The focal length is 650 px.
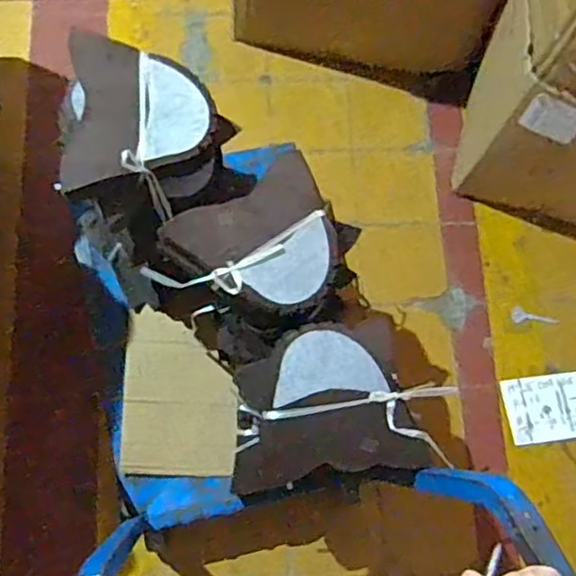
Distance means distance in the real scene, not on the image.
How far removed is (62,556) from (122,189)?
83.6 cm

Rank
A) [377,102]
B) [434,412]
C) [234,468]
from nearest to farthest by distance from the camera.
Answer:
[234,468]
[434,412]
[377,102]

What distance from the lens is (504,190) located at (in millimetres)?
1474

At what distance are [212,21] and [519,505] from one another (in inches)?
53.54

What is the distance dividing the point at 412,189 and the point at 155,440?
0.860 m

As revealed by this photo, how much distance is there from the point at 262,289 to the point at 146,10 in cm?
102.5

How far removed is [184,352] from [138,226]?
0.298m

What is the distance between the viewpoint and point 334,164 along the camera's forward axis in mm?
1609

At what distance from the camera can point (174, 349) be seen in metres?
1.224

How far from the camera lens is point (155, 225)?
1010 mm

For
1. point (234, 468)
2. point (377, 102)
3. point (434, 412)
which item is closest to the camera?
point (234, 468)

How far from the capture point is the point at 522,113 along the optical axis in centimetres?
129.0

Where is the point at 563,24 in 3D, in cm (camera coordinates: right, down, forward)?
(45.4, -43.1, 115.5)

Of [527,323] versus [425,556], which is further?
[527,323]

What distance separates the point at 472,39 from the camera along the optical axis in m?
1.449

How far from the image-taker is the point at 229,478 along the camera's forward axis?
1.171m

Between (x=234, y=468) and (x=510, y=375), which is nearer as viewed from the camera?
(x=234, y=468)

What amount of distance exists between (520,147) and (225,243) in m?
0.704

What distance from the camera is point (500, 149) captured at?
1.396 meters

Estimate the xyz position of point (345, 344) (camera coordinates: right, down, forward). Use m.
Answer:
(0.082, 0.082, 0.935)

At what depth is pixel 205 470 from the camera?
3.830 ft

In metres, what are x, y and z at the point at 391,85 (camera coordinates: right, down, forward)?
(0.239, -0.468, 1.594)

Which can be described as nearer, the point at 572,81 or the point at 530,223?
the point at 572,81
